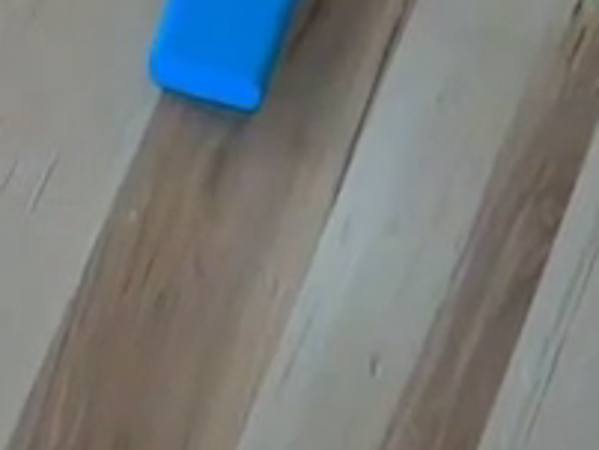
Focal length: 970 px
What's the camera's distance to point (25, 257)?
A: 21 centimetres
B: 33 centimetres
C: 13 centimetres
A
What's the spatial distance between point (457, 293) and point (302, 147)?
A: 4 centimetres
B: 2 centimetres
A
At what distance from the camera does point (385, 219) appear?
A: 40 centimetres
B: 22 centimetres
B
How far back from the lens is point (475, 299)?
A: 22 centimetres
B: 49 centimetres
C: 74 centimetres
D: 32 centimetres
A
Find the distance between point (502, 144) and the camera.
A: 11 centimetres
B: 23 centimetres
C: 48 centimetres
B
Give the depth of point (457, 293) relative to the camera.
A: 21 centimetres
B: 11 centimetres
A
Range to point (570, 61)?
A: 23 centimetres
B: 34 centimetres
A
